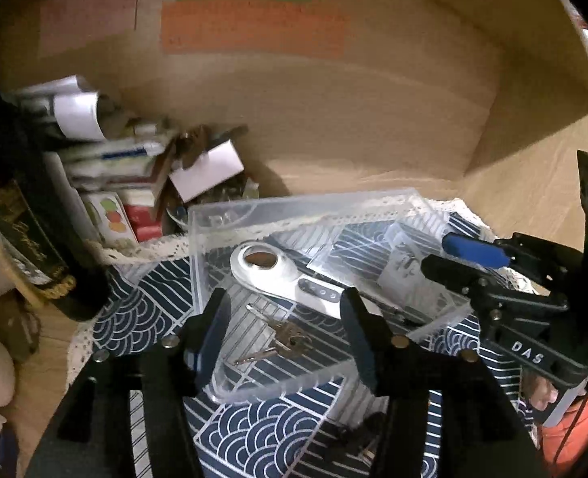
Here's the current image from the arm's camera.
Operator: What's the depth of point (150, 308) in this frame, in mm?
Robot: Around 194 mm.
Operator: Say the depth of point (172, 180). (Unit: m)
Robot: Around 0.221 m.
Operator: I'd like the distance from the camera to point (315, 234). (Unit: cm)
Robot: Around 30.0 cm.
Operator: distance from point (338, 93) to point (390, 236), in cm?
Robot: Around 19.8 cm.
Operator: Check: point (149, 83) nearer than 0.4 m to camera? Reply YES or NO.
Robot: YES.
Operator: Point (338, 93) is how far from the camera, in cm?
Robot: Around 26.6 cm.
